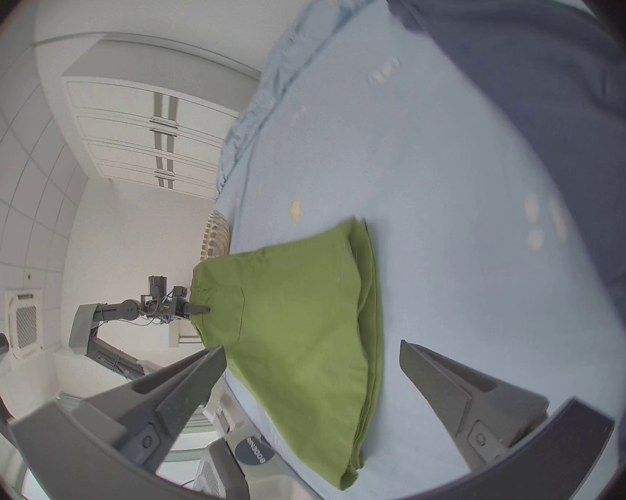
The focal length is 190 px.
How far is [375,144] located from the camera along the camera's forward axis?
0.185 m

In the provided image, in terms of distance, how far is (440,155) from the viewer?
0.418 feet

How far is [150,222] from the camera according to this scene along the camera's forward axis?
82.12 inches

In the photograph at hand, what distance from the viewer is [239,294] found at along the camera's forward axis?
0.385 m

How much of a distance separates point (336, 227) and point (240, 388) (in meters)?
0.449

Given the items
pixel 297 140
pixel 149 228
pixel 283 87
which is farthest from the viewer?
pixel 149 228

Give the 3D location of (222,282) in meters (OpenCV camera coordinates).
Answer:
(-0.219, 0.078, 0.423)

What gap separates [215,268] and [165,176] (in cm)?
218.5

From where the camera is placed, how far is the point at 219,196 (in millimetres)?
1194

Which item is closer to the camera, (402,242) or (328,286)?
(402,242)

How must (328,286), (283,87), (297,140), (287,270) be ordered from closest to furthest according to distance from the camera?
(328,286), (287,270), (297,140), (283,87)

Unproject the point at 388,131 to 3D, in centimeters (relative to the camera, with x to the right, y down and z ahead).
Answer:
(8.0, -12.5, 17.2)

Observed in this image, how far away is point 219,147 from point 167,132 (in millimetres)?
472

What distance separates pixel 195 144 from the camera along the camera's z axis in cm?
135.9

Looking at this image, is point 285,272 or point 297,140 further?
point 297,140

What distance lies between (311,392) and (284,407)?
64 mm

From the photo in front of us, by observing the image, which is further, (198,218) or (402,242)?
(198,218)

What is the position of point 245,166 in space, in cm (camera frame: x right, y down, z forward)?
(-26.1, -32.6, 67.4)

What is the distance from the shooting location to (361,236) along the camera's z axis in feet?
0.581

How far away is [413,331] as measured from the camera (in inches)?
4.95

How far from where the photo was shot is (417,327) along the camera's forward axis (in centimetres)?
12.4

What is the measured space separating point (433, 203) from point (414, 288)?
67mm

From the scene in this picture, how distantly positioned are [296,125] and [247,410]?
638 mm
